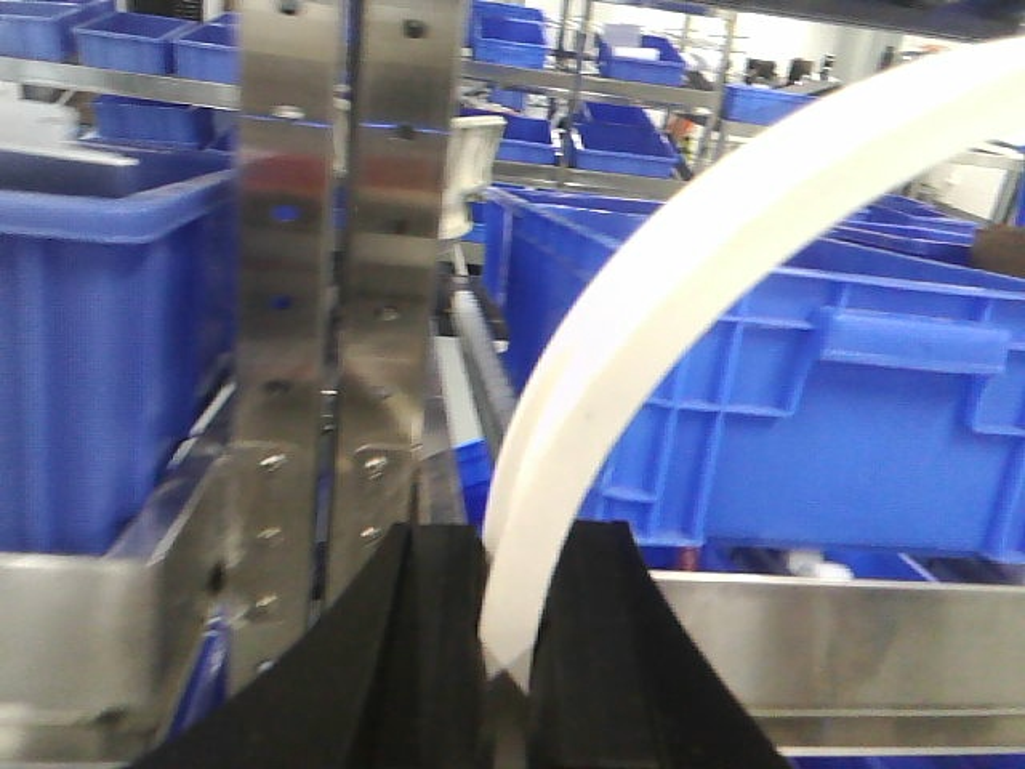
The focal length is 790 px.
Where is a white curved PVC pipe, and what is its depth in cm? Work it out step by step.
Location: (671, 274)
Edge pixels: (485, 549), (952, 50)
Size in the image = √((952 − 485)² + (549 − 50)²) = 683 px
Physical size ≈ 8.3 cm
Depth = focal length × physical size ÷ size in the image = 790 × 8.3 ÷ 683 = 9.6 cm
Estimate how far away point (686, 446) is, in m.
0.426
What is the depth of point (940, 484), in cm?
46.6
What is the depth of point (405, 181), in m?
0.409
